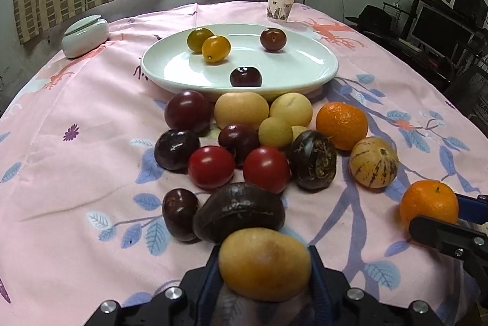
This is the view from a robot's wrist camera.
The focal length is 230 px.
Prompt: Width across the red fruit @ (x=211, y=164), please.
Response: 31 mm

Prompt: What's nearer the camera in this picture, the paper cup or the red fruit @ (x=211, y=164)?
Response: the red fruit

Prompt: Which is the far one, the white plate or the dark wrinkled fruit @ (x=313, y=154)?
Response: the white plate

